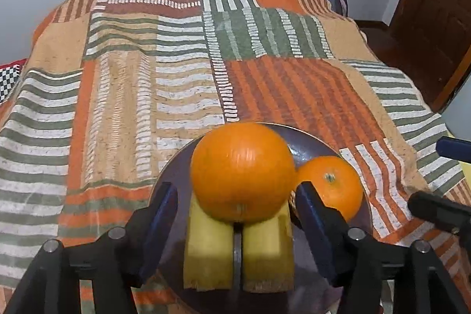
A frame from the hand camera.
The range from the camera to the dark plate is 14.1 centimetres.
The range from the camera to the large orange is 12.9 centimetres.
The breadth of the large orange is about 6.6 centimetres.
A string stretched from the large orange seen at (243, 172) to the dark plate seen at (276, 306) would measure 11.4 centimetres.
